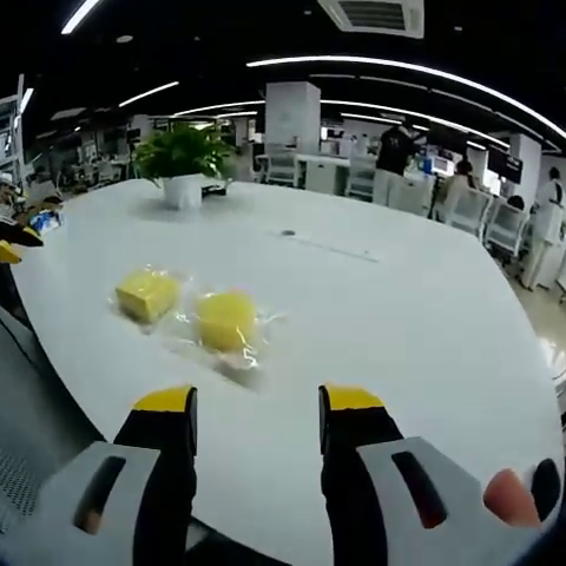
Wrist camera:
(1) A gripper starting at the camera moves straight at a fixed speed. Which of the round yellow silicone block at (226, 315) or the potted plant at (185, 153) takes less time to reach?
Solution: the round yellow silicone block
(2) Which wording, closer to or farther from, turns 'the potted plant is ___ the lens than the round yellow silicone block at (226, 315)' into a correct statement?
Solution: farther from
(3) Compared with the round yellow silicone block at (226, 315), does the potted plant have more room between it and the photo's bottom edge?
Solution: yes
